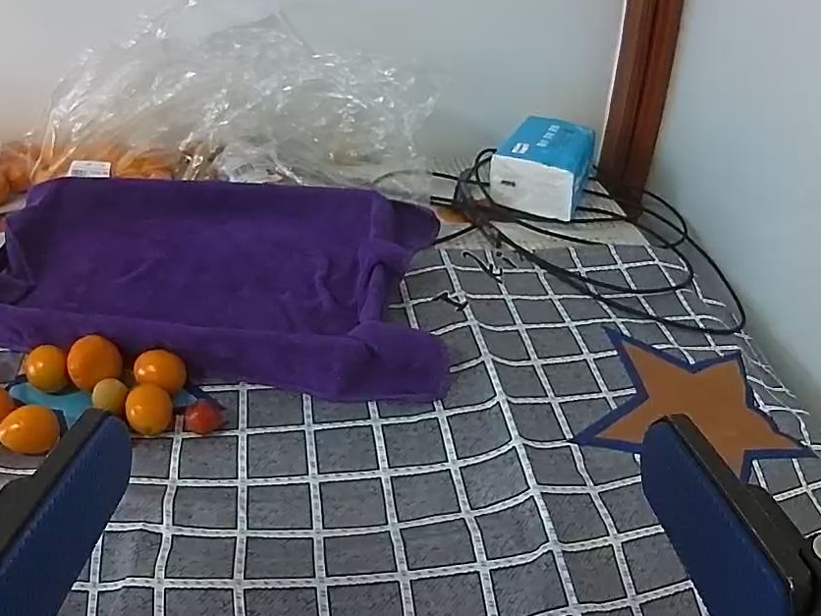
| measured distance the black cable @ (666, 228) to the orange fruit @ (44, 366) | 24.5 inches |
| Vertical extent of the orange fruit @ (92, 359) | 1.2 inches |
